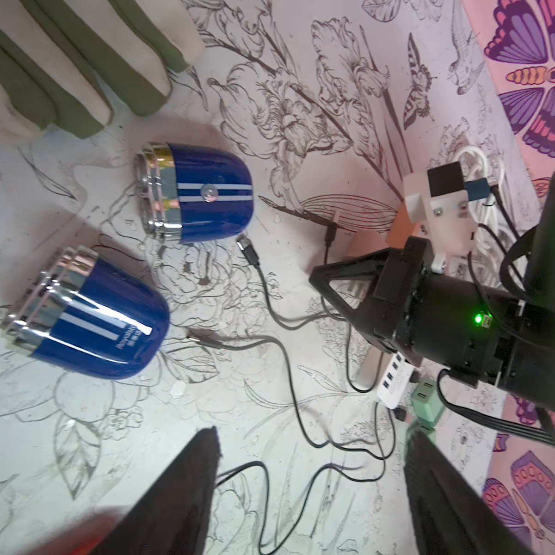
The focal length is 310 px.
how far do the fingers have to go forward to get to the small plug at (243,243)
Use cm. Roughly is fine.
17 cm.
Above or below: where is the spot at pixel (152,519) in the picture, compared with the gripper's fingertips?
Below.
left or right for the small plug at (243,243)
left
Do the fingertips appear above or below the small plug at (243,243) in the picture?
Below.
